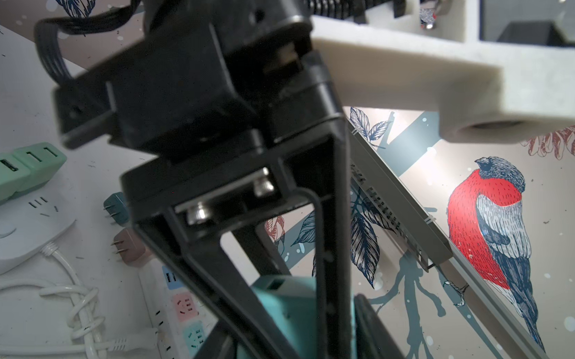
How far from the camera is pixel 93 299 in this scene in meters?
0.28

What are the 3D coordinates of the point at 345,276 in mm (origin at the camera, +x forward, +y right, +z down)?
(62, 16, 24)

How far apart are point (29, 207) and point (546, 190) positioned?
3.054 ft

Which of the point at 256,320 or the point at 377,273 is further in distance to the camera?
the point at 377,273

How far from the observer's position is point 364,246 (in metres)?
0.64

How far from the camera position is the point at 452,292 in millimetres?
558

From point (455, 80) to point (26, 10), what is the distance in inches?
29.69

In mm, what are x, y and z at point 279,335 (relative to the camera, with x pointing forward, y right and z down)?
(72, -2, 44)

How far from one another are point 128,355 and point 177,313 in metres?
0.06

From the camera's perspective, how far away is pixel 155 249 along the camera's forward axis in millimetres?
65

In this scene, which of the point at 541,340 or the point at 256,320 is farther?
the point at 541,340

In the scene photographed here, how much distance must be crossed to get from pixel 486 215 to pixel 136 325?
0.73m

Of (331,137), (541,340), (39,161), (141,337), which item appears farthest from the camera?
(541,340)

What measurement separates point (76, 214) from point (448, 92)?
42.2cm

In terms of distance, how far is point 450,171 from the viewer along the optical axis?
596 millimetres

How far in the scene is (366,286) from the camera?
62.1 centimetres

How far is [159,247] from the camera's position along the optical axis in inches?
2.58

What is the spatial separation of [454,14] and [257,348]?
11.5 cm

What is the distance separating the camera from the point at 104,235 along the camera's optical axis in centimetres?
33.7

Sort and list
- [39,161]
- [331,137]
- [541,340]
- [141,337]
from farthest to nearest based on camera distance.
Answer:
1. [541,340]
2. [141,337]
3. [39,161]
4. [331,137]

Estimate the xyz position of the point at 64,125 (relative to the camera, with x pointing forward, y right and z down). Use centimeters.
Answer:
(5.7, -5.2, -1.2)

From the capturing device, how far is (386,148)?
2.148 ft

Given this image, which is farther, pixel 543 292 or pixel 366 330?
pixel 543 292
